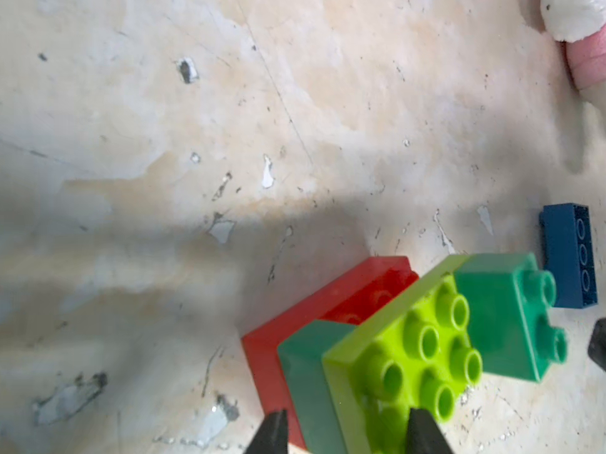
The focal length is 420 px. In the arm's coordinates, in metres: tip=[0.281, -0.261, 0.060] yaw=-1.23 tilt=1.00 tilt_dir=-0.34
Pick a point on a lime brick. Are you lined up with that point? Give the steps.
Lime brick: at (398, 358)
Going straight down, the gripper lands at: (353, 429)
Gap right in the picture ≈ 0.009 m
Gap up in the picture ≈ 0.014 m
Picture right, in the arm's axes = (cos(yaw), sin(yaw)) = (cos(-1.23), sin(-1.23)) = (0.334, -0.942)
Picture up, in the arm's axes = (-sin(yaw), cos(yaw)) = (0.942, 0.334)
Move = gap right · picture right + gap up · picture up = 0.009 · (0.334, -0.942) + 0.014 · (0.942, 0.334) = (0.016, -0.004) m
New position = tip + move = (0.281, -0.261) + (0.016, -0.004) = (0.297, -0.265) m
Distance to move = √(0.016² + (-0.004)²) = 0.016 m
Lined up (within 0.02 m)? 0.016 < 0.02, so yes
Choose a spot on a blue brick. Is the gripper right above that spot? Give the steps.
Blue brick: at (570, 256)
Going straight down, the gripper lands at: (353, 429)
Gap right in the picture ≈ 0.223 m
Gap up in the picture ≈ 0.052 m
Picture right, in the arm's axes = (cos(yaw), sin(yaw)) = (cos(-1.23), sin(-1.23)) = (0.334, -0.942)
Picture up, in the arm's axes = (-sin(yaw), cos(yaw)) = (0.942, 0.334)
Move = gap right · picture right + gap up · picture up = 0.223 · (0.334, -0.942) + 0.052 · (0.942, 0.334) = (0.123, -0.193) m
New position = tip + move = (0.281, -0.261) + (0.123, -0.193) = (0.404, -0.454) m
Distance to move = √(0.123² + (-0.193)²) = 0.229 m
Lined up (within 0.02 m)? 0.229 ≥ 0.02, so no
